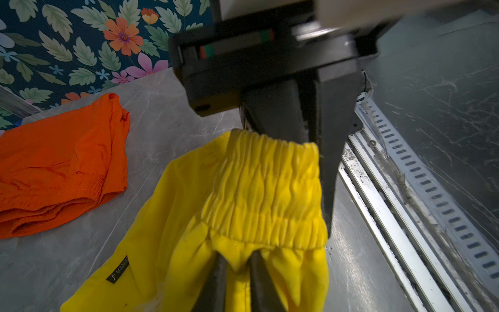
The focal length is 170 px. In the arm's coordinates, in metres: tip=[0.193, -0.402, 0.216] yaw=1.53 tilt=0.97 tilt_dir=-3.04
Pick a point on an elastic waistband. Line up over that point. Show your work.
Elastic waistband: pixel (264, 183)
Spot straight below the gripper: (238, 258)
Offset right in the picture ≈ 0.019 m
Offset up in the picture ≈ 0.026 m
Picture right, in the arm's axes = (cos(yaw), sin(yaw)) = (cos(1.53), sin(1.53)) = (0.041, 0.999)
Picture up, in the arm's axes = (-sin(yaw), cos(yaw)) = (-0.999, 0.041)
Move = offset right * picture right + offset up * picture up = 0.019 * (0.041, 0.999) + 0.026 * (-0.999, 0.041) = (-0.025, 0.020) m
Target = tip + move = (0.193, -0.402) + (-0.025, 0.020) = (0.168, -0.382) m
Length of the move = sqrt((-0.025)^2 + 0.020^2) = 0.032 m
Already lined up (within 0.02 m)? 0.032 >= 0.02, so no
